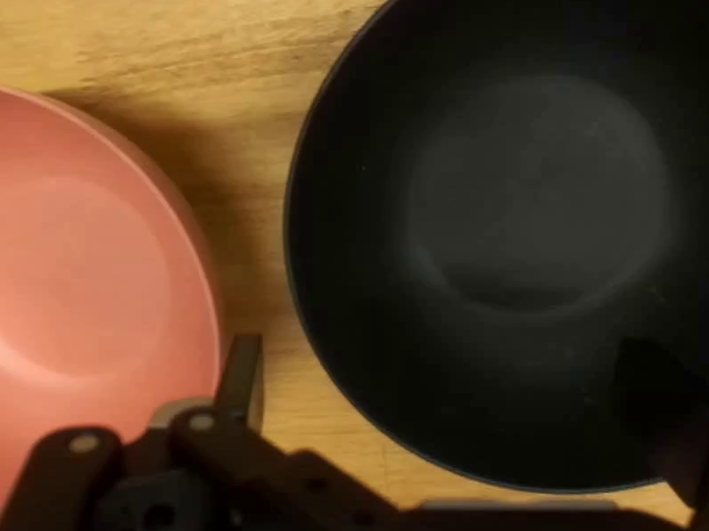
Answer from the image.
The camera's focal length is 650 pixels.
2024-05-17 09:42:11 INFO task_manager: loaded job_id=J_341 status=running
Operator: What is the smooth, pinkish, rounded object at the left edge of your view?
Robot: A pink bowl
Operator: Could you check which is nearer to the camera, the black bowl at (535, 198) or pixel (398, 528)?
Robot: pixel (398, 528)
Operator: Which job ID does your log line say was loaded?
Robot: J_341
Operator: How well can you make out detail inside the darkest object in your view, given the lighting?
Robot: Poorly, it's mostly in shadow
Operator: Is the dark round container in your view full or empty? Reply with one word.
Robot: Empty
